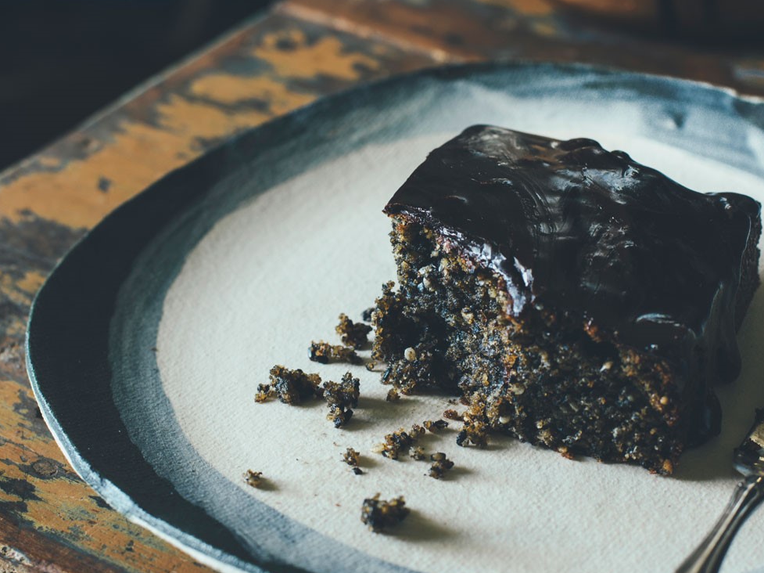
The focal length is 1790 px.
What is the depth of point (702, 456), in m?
0.360
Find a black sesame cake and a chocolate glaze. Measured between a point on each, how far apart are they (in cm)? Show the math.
Black sesame cake: pixel (567, 296), depth ≈ 35.6 cm
Chocolate glaze: pixel (593, 238), depth ≈ 36.6 cm
Offset across the image ≈ 1.3 cm
Depth offset = 36.6 - 35.6 = 1.0 cm
Total distance = √(offset across the image² + depth offset²) = √(1.3² + 1.0²) = 1.6 cm
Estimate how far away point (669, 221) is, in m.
0.373
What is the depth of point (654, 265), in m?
0.361
